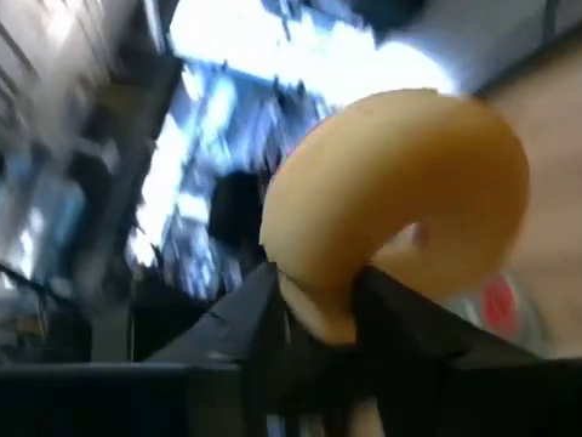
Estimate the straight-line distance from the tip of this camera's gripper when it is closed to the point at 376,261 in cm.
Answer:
2.3

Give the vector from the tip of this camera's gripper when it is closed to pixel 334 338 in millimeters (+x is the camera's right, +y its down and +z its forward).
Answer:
(4, 17, 6)

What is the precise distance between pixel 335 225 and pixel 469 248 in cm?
4.7

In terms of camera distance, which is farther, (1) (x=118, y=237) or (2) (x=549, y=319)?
(1) (x=118, y=237)

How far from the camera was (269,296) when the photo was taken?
8.2cm

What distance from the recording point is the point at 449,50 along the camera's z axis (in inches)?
99.82

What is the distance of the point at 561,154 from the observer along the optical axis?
398 millimetres

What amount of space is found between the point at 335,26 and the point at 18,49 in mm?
2999

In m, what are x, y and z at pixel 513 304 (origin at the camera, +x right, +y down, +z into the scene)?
(0.215, 0.083, 0.382)

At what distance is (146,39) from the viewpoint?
168.95 inches

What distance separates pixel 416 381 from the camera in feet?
0.228

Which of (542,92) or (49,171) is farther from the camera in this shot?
(49,171)

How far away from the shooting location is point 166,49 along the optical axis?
4333 mm

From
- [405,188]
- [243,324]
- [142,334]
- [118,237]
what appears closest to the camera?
[243,324]

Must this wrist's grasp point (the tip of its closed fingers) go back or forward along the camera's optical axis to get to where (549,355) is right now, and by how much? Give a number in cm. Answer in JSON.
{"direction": "forward", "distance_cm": 23.8}

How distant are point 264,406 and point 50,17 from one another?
3.821m

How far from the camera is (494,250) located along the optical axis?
0.115 m

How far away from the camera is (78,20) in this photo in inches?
130.60

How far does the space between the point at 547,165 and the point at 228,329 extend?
45.1 cm

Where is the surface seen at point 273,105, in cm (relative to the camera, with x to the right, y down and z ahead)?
(-20.4, -130.4, 453.1)

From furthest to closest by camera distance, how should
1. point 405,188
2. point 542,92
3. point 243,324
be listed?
point 542,92 > point 405,188 > point 243,324

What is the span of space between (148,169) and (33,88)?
4.264 ft

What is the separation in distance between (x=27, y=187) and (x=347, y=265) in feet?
12.545

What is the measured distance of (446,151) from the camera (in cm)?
9.2

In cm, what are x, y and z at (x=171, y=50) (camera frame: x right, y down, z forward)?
(-132.9, -186.8, 434.0)

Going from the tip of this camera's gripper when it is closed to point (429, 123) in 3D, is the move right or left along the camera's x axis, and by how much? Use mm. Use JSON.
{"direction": "right", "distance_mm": 23}

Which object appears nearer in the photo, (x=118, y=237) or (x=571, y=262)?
(x=571, y=262)
